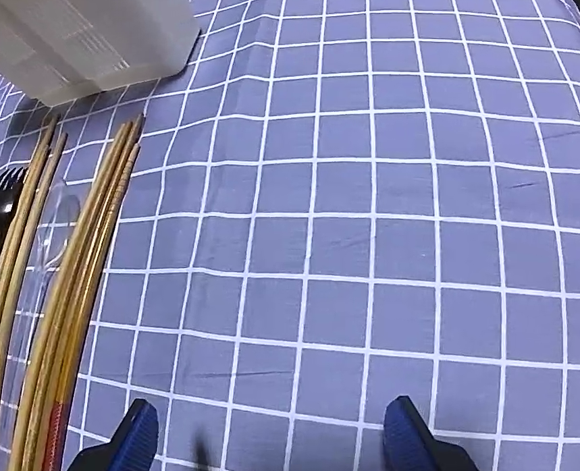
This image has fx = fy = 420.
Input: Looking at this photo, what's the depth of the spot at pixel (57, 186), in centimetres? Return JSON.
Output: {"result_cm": 23.2}
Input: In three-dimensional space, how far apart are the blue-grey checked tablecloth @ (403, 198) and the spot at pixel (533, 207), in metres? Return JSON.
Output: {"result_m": 0.056}
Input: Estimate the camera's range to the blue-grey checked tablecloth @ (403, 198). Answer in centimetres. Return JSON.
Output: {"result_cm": 16.8}
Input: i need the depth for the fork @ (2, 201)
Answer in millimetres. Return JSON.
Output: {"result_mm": 235}
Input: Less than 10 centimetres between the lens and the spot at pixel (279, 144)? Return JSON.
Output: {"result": false}
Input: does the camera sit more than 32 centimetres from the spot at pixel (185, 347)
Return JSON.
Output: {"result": false}
